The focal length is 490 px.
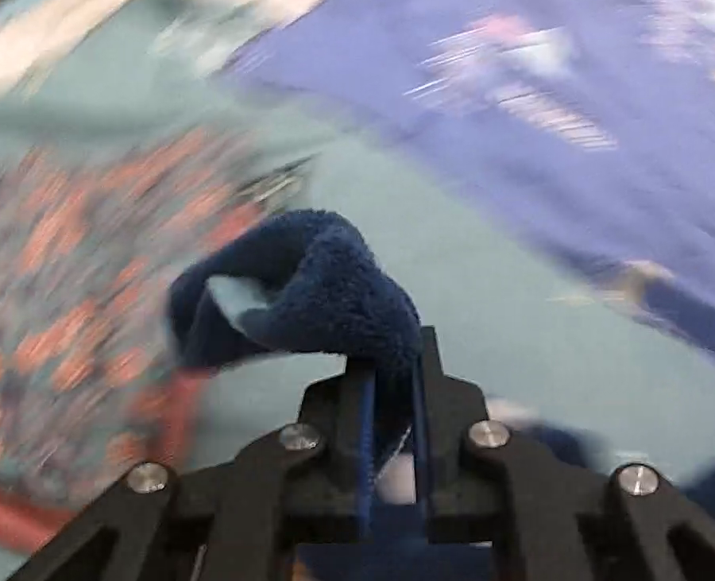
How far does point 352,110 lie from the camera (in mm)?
492

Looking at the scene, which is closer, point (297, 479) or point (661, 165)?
point (297, 479)

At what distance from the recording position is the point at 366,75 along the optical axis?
561mm

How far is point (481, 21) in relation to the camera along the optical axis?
67.0cm

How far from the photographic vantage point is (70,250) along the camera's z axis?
0.911ft

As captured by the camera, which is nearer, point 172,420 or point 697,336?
point 172,420

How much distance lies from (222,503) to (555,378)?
287 millimetres

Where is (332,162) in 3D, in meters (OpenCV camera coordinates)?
(-0.022, -0.109, 0.409)

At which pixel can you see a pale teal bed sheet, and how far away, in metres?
(56, 100), 0.394 metres

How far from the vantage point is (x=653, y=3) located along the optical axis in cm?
69.3

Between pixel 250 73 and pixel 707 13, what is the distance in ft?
2.98

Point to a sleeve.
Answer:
(302, 291)

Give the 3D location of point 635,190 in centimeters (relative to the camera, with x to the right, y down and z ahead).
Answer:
(37.5, -12.7, 57.6)

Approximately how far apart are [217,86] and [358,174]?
19.2cm

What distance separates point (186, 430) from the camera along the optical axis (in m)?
0.25

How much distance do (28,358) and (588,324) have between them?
382mm

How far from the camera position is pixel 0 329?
223 mm

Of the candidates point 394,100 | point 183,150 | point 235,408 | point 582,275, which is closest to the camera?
point 235,408

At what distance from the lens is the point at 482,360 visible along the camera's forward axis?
0.31 meters
